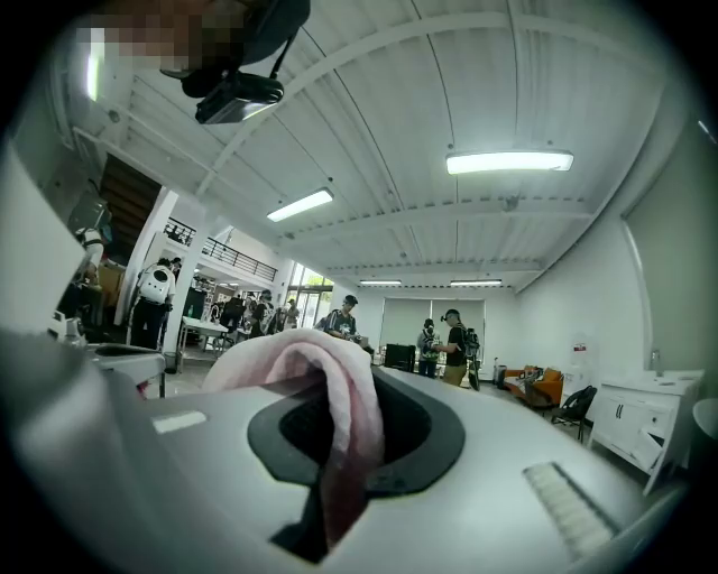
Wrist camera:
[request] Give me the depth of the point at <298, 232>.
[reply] From where the picture was taken, the point at <298, 232> is about 131.1 in away.
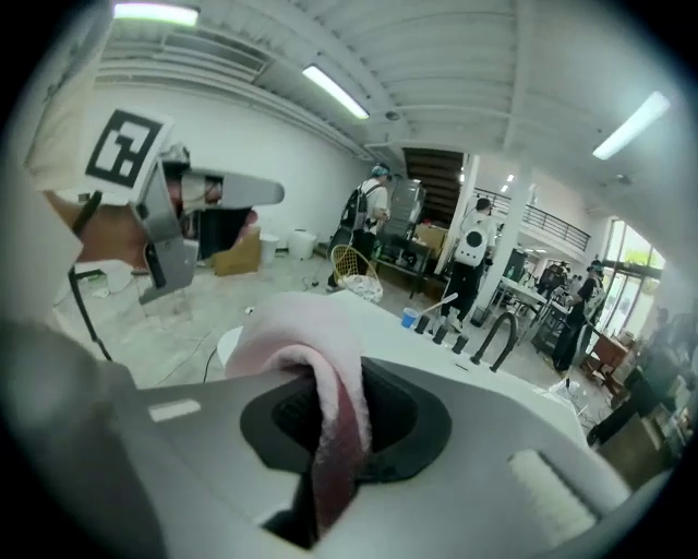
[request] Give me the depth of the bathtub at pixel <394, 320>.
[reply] From where the picture was taken, the bathtub at pixel <394, 320> is about 32.5 in away.
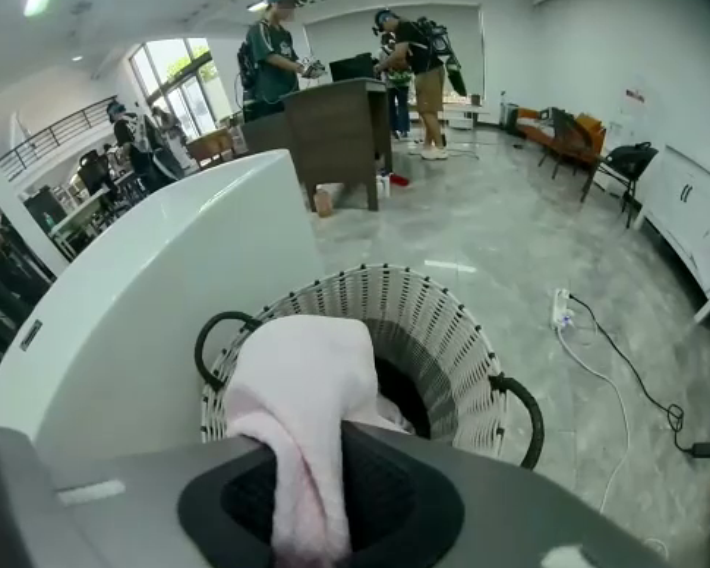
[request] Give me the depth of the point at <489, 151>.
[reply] From where the picture was taken, the point at <489, 151> is about 105.4 in away.
